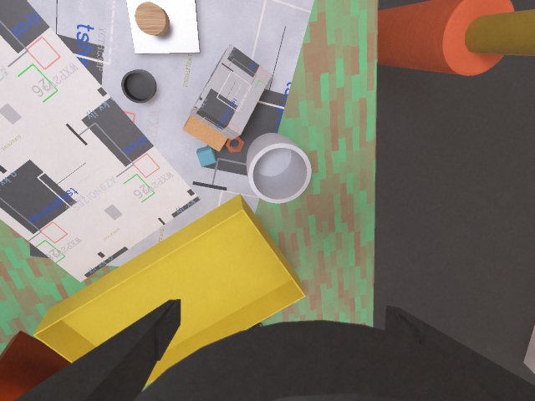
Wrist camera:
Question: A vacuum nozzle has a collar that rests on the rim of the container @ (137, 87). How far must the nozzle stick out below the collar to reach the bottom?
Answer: 14 millimetres.

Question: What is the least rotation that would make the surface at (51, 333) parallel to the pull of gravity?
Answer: 0 deg.

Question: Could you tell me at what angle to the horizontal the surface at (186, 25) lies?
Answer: 0 deg.

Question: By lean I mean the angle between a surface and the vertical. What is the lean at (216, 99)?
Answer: 61 deg.

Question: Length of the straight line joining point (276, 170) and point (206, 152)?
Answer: 96 millimetres.

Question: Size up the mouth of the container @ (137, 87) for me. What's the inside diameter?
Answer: 29 millimetres.

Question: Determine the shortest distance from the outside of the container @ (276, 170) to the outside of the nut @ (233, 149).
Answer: 9 millimetres.

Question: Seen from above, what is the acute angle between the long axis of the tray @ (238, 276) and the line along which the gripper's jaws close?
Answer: 32 deg.

